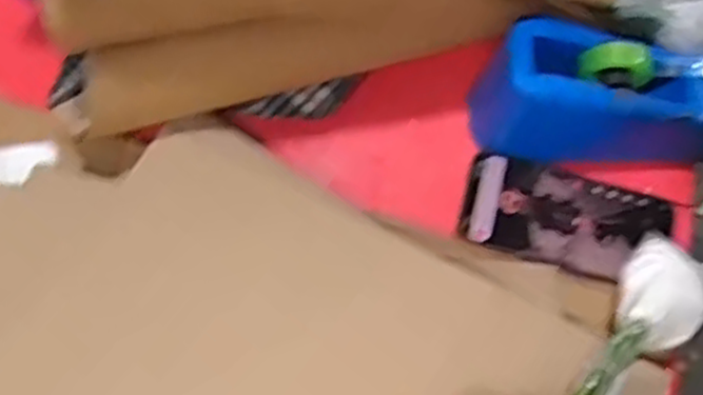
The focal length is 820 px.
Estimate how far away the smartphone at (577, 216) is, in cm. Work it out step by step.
Edges: (468, 176), (671, 232)
True span parallel to the image plane ~ 16.4 cm
Span in the image = sqrt((671 - 468)**2 + (232 - 176)**2) = 211 px
Distance = focal length * true span / span in the image = 820 * 16.4 / 211 = 63.7 cm
